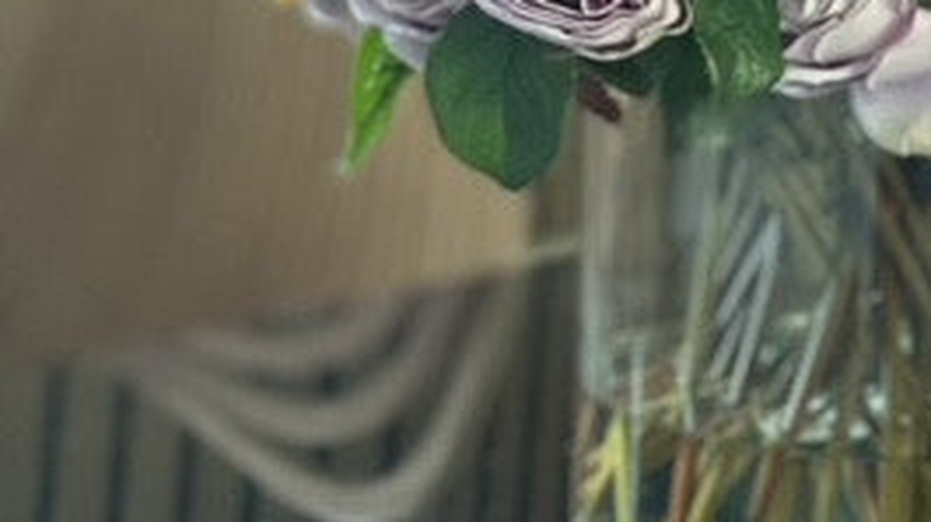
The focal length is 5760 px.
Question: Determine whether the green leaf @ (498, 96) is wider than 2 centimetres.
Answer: yes

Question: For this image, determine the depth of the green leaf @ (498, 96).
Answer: 154.7 centimetres

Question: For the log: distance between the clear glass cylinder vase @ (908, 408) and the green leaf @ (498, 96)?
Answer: 17.6 centimetres

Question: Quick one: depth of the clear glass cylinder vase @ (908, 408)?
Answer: 164.7 centimetres

